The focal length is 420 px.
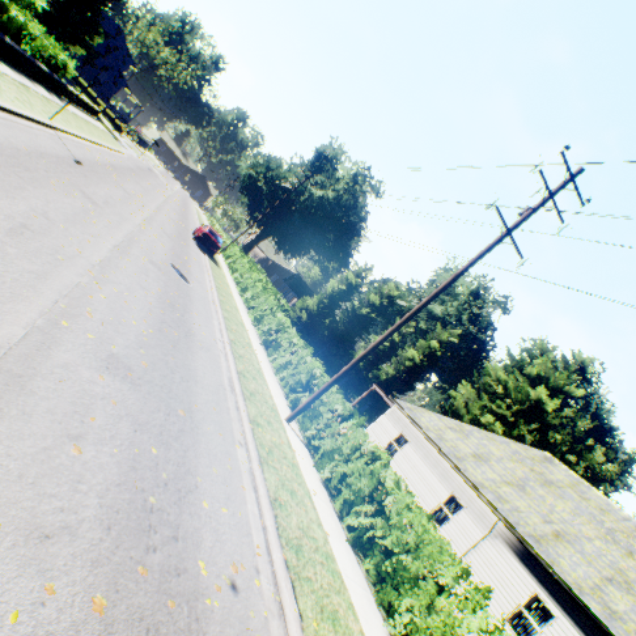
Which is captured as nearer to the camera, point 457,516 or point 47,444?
point 47,444

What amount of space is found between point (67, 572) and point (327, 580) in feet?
15.9

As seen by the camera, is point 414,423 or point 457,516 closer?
point 457,516

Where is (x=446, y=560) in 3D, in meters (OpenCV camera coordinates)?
(2.43, 4.58, 7.89)

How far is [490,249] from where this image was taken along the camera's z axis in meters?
12.9

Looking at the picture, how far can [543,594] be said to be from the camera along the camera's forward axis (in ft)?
47.0

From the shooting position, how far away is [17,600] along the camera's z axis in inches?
106

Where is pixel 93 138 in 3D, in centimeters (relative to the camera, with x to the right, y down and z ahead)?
(-1238, -991, 2307)

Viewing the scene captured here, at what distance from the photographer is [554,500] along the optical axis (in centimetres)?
1866

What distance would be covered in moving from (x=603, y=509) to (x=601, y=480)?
2505 inches

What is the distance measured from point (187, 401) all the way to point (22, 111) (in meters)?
11.5

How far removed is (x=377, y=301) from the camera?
49612 mm

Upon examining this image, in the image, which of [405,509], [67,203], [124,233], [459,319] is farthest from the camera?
[459,319]

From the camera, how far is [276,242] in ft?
194

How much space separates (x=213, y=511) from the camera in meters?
5.61

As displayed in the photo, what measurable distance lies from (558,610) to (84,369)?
1645cm

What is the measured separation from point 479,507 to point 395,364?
36711mm

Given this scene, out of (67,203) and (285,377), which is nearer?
(67,203)

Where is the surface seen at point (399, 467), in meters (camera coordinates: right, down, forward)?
(4.29, 7.86, 21.89)

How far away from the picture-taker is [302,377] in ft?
51.4

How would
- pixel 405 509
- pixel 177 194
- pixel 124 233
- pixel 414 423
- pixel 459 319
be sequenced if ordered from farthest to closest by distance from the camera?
1. pixel 459 319
2. pixel 177 194
3. pixel 414 423
4. pixel 124 233
5. pixel 405 509

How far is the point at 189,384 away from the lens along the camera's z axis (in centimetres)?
830

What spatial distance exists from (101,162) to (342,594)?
20460 mm
